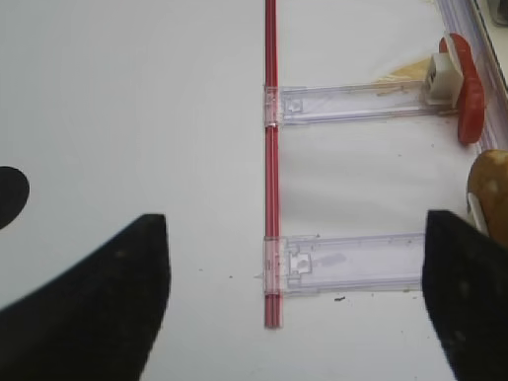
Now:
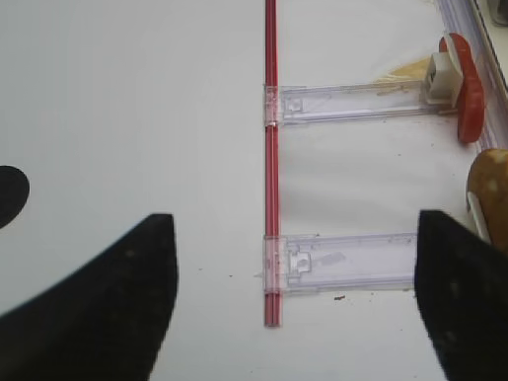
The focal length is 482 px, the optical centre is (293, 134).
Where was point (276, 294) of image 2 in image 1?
[276, 295]
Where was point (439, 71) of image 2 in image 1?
[439, 71]
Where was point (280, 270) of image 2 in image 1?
[280, 272]
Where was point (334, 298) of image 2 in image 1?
[335, 299]
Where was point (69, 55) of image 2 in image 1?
[69, 56]
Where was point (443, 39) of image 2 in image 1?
[443, 40]
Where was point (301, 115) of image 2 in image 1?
[301, 116]
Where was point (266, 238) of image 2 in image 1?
[266, 239]
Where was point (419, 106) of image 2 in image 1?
[419, 106]
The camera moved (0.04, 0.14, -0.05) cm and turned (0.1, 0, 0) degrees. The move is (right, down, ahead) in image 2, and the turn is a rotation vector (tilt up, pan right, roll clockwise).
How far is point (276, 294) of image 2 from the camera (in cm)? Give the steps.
Match in image 1: (276, 295)
Lens distortion: small
With the camera's turn undone = (276, 295) rotated by (-0.1, 0, 0) degrees = (276, 296)
Parallax in y = 296 − 294 = 2 px, too small to triangulate
Depth ≈ 32.5 cm
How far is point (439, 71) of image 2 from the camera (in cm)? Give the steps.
Match in image 1: (439, 71)
Lens distortion: small
With the camera's turn undone = (439, 71) rotated by (-0.1, 0, 0) degrees = (439, 72)
Parallax in y = 72 − 71 = 1 px, too small to triangulate
Depth ≈ 36.4 cm
